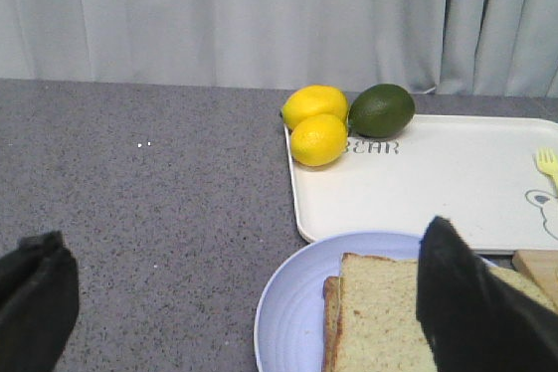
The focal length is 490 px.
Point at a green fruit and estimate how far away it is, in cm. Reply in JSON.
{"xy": [382, 109], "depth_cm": 59.2}
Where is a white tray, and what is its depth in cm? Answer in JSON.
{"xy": [464, 169], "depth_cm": 58.0}
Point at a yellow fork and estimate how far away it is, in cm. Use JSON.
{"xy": [548, 162], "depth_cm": 59.1}
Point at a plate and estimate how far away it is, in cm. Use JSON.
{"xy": [289, 315], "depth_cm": 37.6}
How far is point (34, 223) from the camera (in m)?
0.463
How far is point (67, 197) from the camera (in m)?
0.499
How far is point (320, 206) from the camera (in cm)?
50.6
